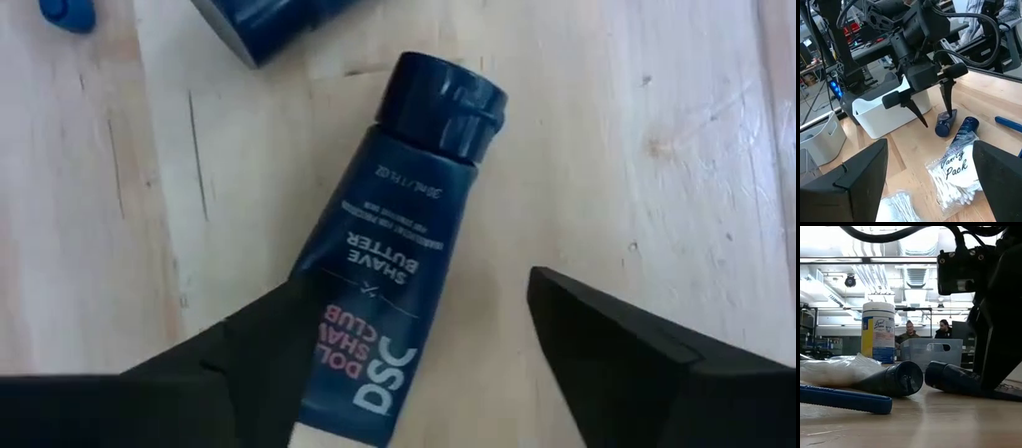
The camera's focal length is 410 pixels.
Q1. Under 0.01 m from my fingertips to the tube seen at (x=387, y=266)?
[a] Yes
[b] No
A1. b

